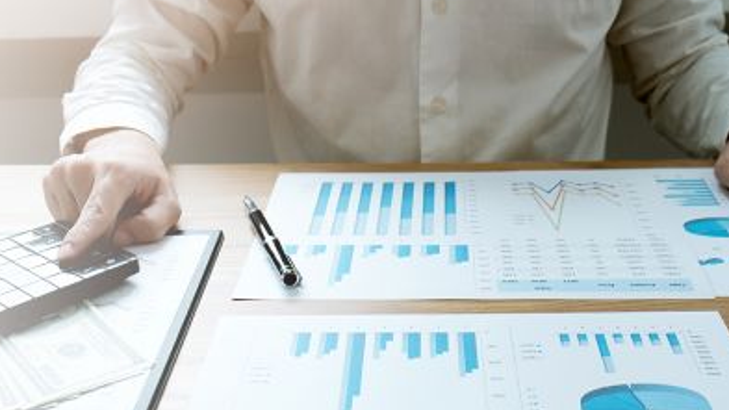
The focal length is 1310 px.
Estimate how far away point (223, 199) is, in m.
0.914
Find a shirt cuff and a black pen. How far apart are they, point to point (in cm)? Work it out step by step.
Shirt cuff: pixel (112, 123), depth ≈ 95.3 cm
Black pen: pixel (271, 245), depth ≈ 82.7 cm
Gap across the image ≈ 15.9 cm
Depth gap = 95.3 - 82.7 = 12.6 cm
Distance = √(gap across the image² + depth gap²) = √(15.9² + 12.6²) = 20.3 cm
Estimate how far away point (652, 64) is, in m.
1.110
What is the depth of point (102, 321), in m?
0.761
